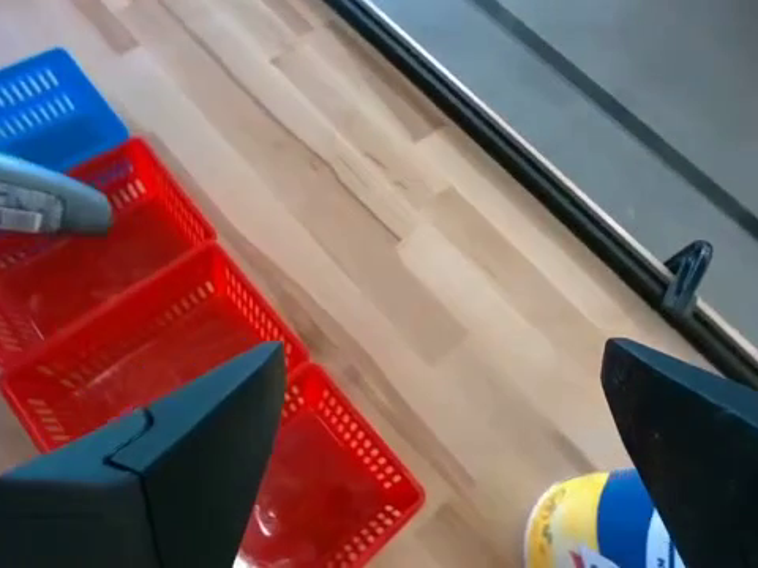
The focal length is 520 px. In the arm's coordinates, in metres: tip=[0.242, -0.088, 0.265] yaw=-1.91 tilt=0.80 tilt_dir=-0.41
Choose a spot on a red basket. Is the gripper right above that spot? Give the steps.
Red basket: at (29, 281)
Where the gripper would land: (396, 472)
Gap right in the picture ≈ -0.278 m
Gap up in the picture ≈ 0.133 m
Picture right, in the arm's axes = (cos(yaw), sin(yaw)) = (cos(-1.91), sin(-1.91)) = (-0.333, -0.943)
Picture up, in the arm's axes = (-sin(yaw), cos(yaw)) = (0.943, -0.333)
Move = gap right × picture right + gap up × picture up = -0.278 × (-0.333, -0.943) + 0.133 × (0.943, -0.333) = (0.218, 0.218) m
Goal = tip + move = (0.242, -0.088) + (0.218, 0.218) = (0.460, 0.130) m
Distance to move = √(0.218² + 0.218²) = 0.308 m
Lined up (within 0.02 m)? 0.308 ≥ 0.02, so no
